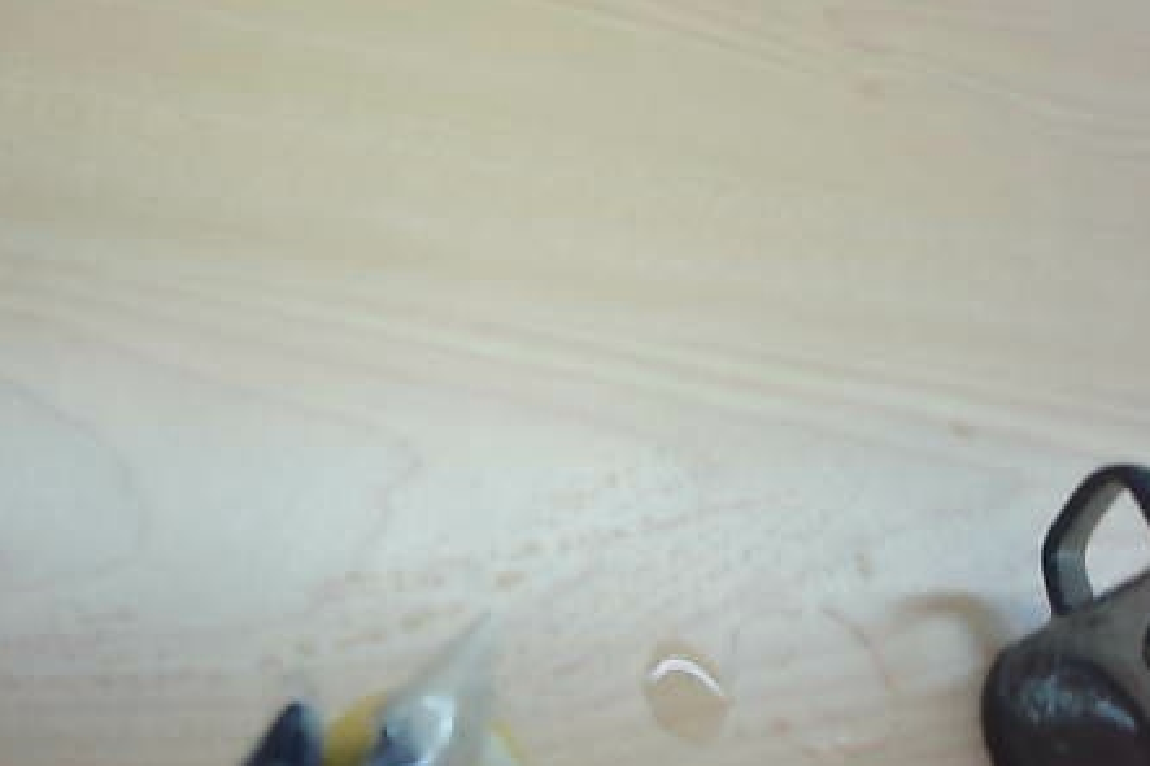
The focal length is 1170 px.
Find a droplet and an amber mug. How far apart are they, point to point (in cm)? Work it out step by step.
Droplet: pixel (684, 694), depth ≈ 23.3 cm
Amber mug: pixel (1122, 710), depth ≈ 21.9 cm
Offset across the image ≈ 7.9 cm
Depth offset = 23.3 - 21.9 = 1.4 cm
Total distance = sqrt(offset across the image^2 + depth offset^2) = sqrt(7.9^2 + 1.4^2) = 8.0 cm
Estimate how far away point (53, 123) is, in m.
0.265
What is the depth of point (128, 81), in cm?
28.0
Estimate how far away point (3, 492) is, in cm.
21.4
